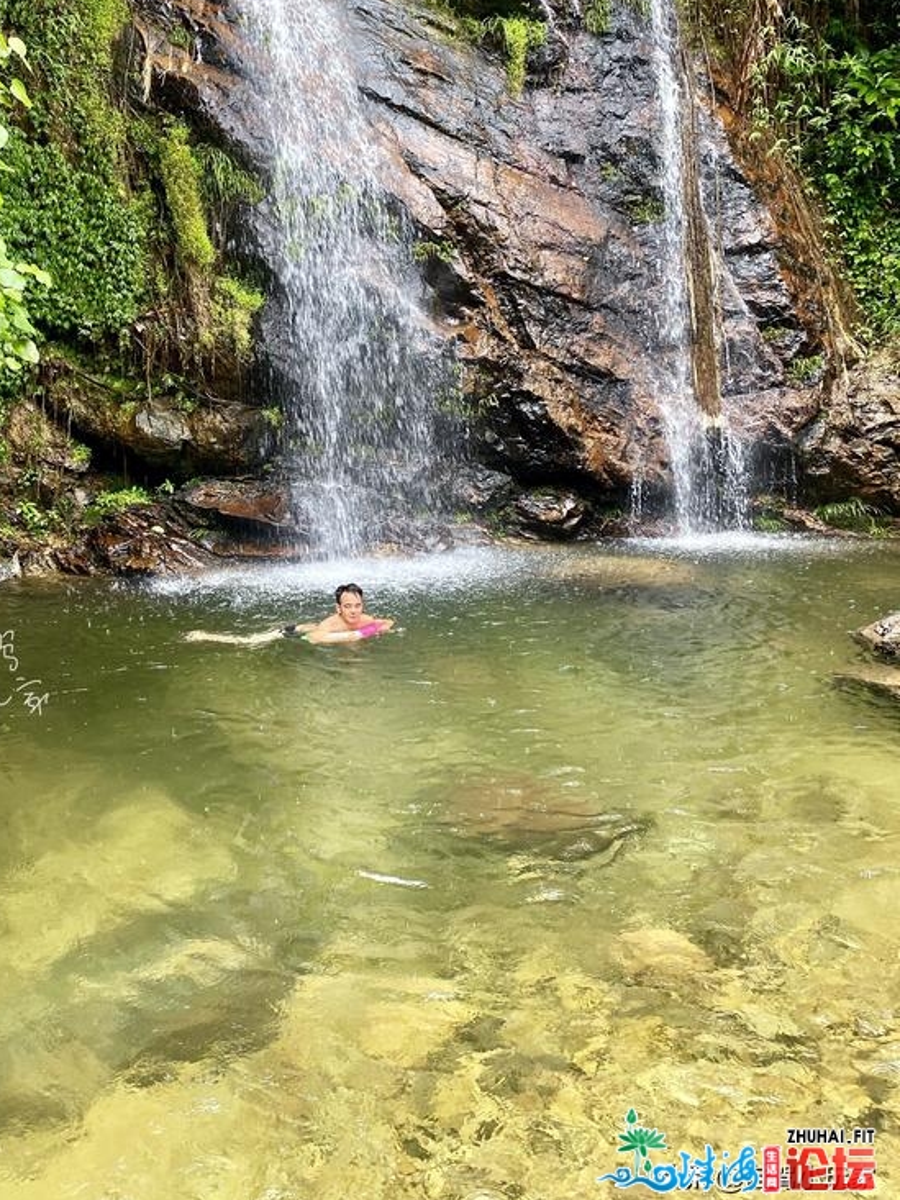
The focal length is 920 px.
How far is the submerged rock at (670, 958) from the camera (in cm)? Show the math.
Edge pixels: (613, 958), (710, 958)
Real size ≈ 32.1 cm
Size in pixels = 710 − 613 = 97 px
Distance from the camera = focal length × real size ÷ size in pixels = 920 × 32.1 ÷ 97 = 304.5 cm
